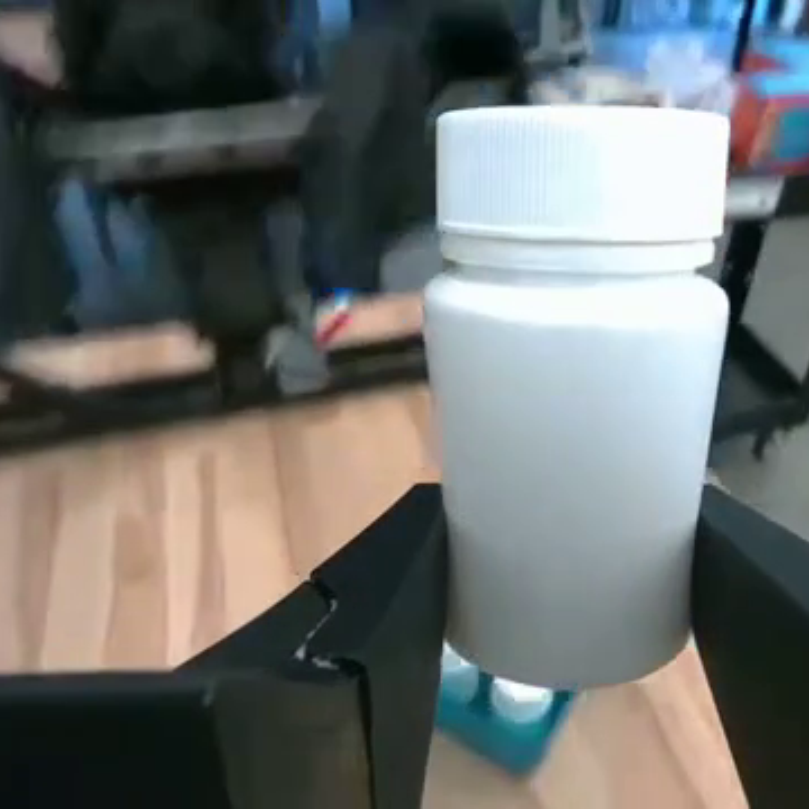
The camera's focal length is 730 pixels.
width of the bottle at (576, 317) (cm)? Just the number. 3.4
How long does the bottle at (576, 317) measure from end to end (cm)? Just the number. 7.0
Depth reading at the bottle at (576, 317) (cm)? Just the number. 7.8
